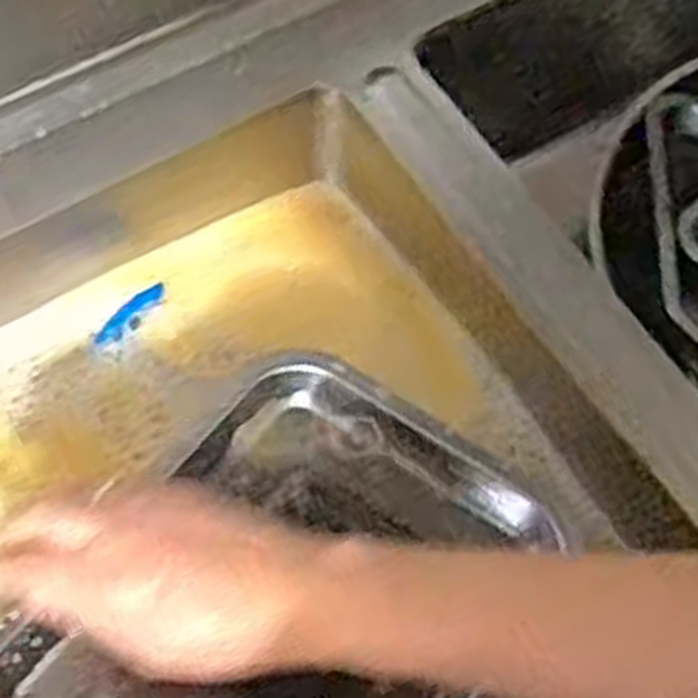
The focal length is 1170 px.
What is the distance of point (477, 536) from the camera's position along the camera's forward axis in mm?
553

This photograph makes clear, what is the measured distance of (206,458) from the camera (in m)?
0.568

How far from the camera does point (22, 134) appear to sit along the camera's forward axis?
709 mm

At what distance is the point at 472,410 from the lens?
74.0 cm

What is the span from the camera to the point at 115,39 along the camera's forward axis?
0.729m

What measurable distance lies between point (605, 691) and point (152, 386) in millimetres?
392

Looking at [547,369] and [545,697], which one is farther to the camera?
[547,369]

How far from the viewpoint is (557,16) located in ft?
3.442

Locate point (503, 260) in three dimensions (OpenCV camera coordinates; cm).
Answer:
(8.7, -4.8, 67.9)

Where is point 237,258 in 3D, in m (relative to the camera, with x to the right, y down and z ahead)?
(-0.072, -0.056, 0.766)

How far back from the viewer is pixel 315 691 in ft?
1.640

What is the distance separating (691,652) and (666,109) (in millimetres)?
600

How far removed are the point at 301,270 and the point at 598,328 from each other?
20.0 centimetres

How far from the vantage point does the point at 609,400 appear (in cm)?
64.1

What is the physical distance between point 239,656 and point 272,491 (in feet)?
0.395

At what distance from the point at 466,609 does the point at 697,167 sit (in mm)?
567

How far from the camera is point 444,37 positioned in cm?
106.5

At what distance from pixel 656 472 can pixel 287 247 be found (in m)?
0.277

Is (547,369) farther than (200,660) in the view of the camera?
Yes

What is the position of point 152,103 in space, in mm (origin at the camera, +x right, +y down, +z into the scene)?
(-124, -151, 756)
